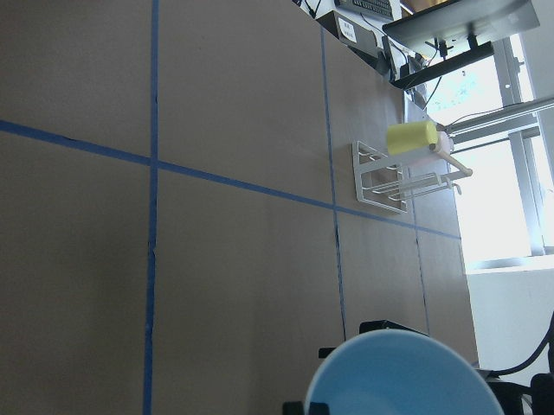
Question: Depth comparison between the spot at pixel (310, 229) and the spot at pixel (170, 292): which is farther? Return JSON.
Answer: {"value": "spot at pixel (310, 229)"}

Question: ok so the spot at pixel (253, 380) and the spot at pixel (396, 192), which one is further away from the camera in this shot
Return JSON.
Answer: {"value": "spot at pixel (396, 192)"}

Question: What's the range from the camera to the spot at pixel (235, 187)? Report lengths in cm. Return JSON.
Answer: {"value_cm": 56.8}

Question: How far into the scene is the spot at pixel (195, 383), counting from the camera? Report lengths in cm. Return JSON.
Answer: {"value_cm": 46.1}

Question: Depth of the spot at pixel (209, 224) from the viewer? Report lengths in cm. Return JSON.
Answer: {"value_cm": 51.9}

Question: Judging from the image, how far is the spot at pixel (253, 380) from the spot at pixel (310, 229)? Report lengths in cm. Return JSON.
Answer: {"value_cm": 26.7}

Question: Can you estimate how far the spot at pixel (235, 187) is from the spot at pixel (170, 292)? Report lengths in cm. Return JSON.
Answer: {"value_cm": 18.0}

